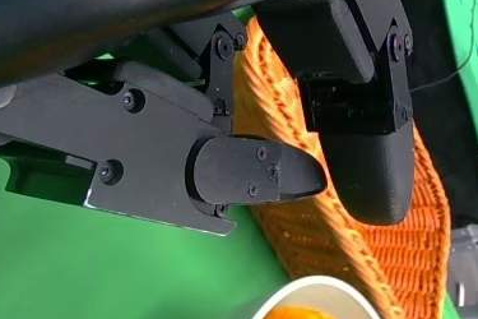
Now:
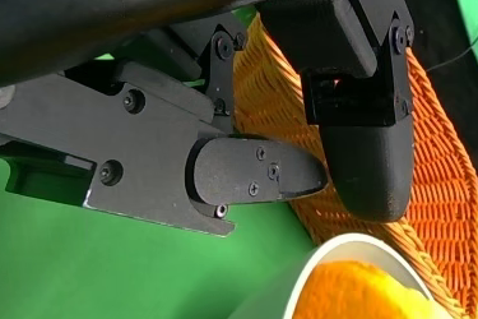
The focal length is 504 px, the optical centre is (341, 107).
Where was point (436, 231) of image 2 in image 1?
[403, 258]
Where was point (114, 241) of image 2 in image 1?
[78, 257]
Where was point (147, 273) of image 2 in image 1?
[108, 290]
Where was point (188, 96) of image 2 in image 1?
on the gripper
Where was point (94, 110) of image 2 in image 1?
on the gripper
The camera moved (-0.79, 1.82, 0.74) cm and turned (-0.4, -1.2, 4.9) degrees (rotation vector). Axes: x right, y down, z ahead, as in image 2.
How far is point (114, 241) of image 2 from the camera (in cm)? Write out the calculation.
Same point in image 1: (78, 257)
Lens distortion: small
Without the rotation = (78, 257) rotated by (0.4, 1.2, -4.9) degrees = (105, 273)
Parallax in y = 273 - 241 = 32 px
Pixels from centre = 273 - 107 = 166 px
Depth = (focal length * move down - pixels from centre * move ahead) / parallax = (504 * 1.82 - 166 * 0.74) / 32 = (917.28 - 122.84) / 32 = 794.44 / 32 = 24.8 cm
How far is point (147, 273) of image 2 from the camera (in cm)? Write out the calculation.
Same point in image 1: (108, 290)
Lens distortion: small
Without the rotation = (108, 290) rotated by (0.4, 1.2, -4.9) degrees = (137, 303)
Parallax in y = 303 - 273 = 30 px
Pixels from centre = 303 - 107 = 196 px
Depth = (focal length * move down - pixels from centre * move ahead) / parallax = (504 * 1.82 - 196 * 0.74) / 30 = (917.28 - 145.04) / 30 = 772.24 / 30 = 25.7 cm
